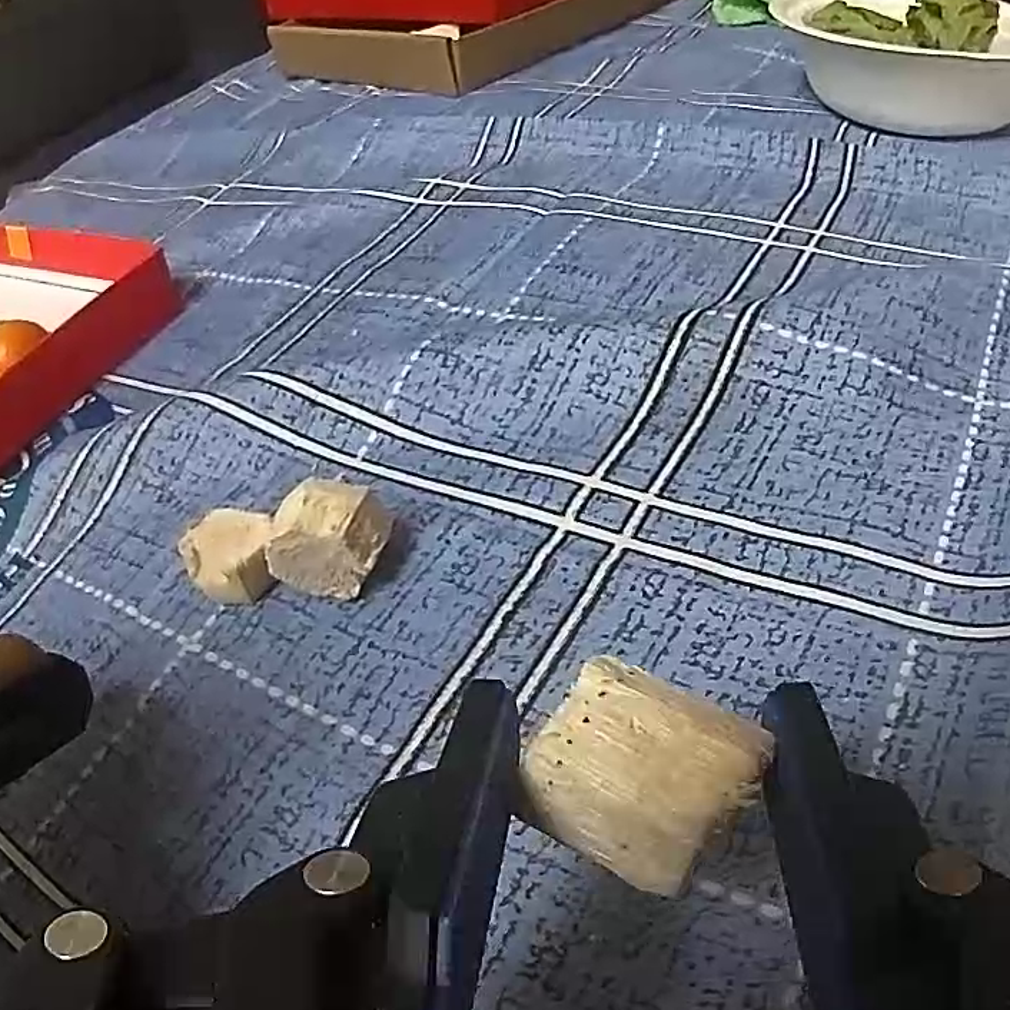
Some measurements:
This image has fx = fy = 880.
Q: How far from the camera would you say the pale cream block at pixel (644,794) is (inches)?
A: 4.0 inches.
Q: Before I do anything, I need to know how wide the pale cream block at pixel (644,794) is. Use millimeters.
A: 27 millimeters
